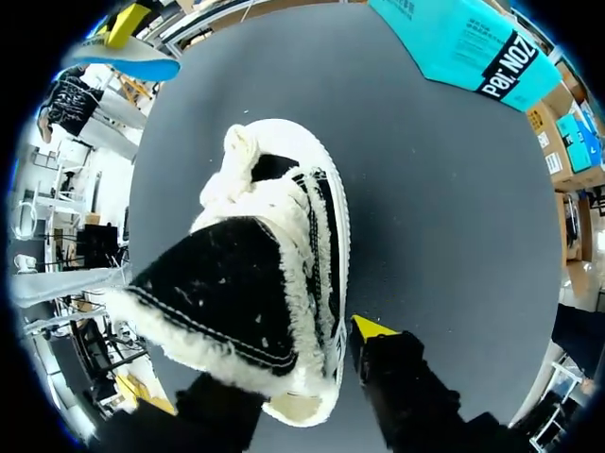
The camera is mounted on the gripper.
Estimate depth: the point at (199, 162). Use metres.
~0.191 metres.

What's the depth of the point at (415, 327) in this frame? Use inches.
~6.1 inches.

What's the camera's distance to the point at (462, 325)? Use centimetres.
~14.9 centimetres.

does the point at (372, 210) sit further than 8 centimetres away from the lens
Yes.

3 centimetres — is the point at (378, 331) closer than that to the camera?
No.

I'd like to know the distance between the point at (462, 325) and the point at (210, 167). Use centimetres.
~31.9 centimetres.

